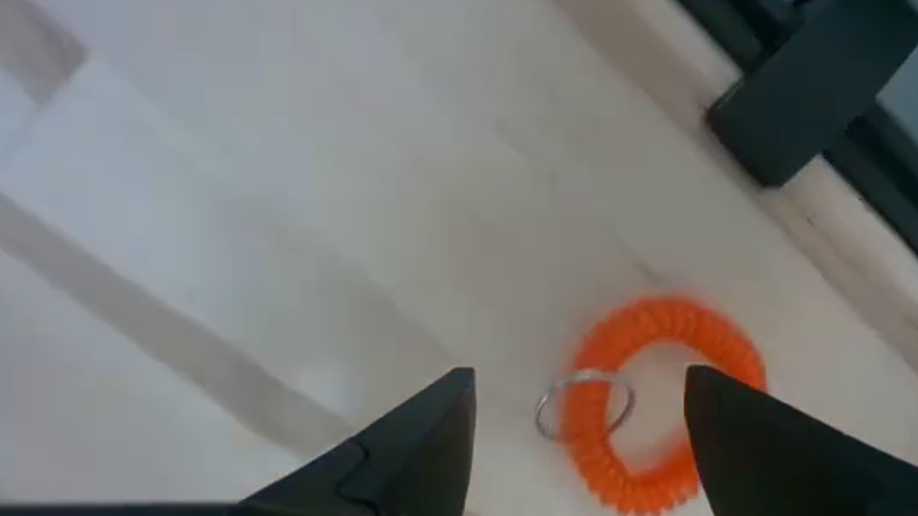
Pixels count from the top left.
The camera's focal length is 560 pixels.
If I want the fingers aimed exactly at the orange coil wristband, how do I shift them without going forward (millimeters)? right by 22 and up by 2
Along the tool's pointing axis, how far past the tip is the orange coil wristband (millimeters)? Just the number. 32
